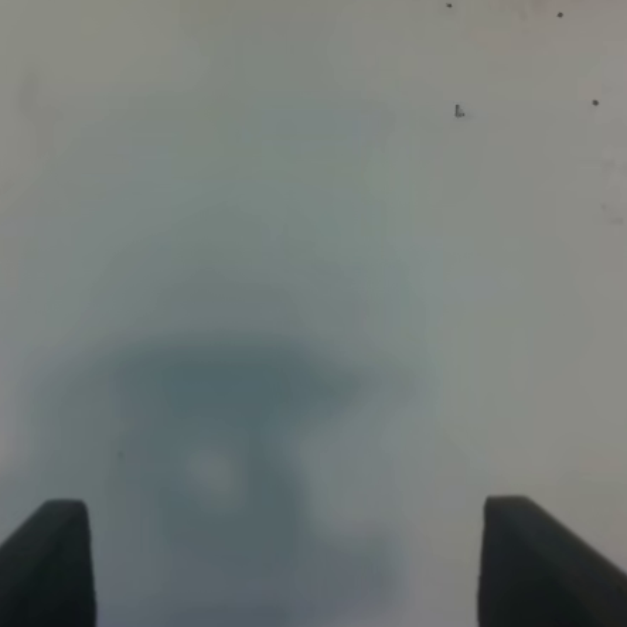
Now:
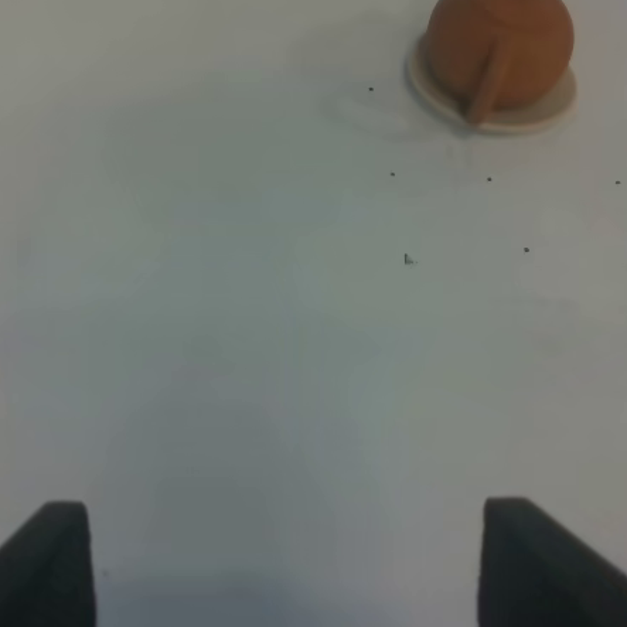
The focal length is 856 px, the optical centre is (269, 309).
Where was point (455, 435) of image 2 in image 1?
[493, 314]
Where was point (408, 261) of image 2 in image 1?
[458, 114]
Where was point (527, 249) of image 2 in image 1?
[595, 102]
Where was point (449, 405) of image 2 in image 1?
[489, 281]
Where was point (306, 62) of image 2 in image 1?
out of view
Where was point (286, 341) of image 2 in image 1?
[313, 205]
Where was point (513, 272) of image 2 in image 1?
[572, 128]
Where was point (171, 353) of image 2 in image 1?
[187, 215]
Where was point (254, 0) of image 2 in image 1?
out of view
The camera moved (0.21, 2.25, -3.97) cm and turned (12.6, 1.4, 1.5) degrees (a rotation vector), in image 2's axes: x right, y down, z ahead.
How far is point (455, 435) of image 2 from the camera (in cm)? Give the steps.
Same point in image 1: (493, 314)
Lens distortion: small
Without the rotation = (493, 314) rotated by (-12.6, -1.4, -1.5) degrees = (479, 499)
Parallax in y = 499 - 435 = 64 px
Pixels from centre = 499 - 309 = 190 px
Depth = (focal length · move down - pixels from centre · move ahead) / parallax = (856 · 2.25 - 190 · (-3.97)) / 64 = (1926 - (-754.3)) / 64 = 2680.3 / 64 = 41.9 cm
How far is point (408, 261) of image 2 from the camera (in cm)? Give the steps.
Same point in image 1: (458, 114)
Lens distortion: small
Without the rotation = (458, 114) rotated by (-12.6, -1.4, -1.5) degrees = (429, 302)
Parallax in y = 302 - 261 = 41 px
Pixels from centre = 302 - 309 = -7 px
Depth = (focal length · move down - pixels from centre · move ahead) / parallax = (856 · 2.25 - (-7) · (-3.97)) / 41 = (1926 - 27.79) / 41 = 1898.21 / 41 = 46.3 cm
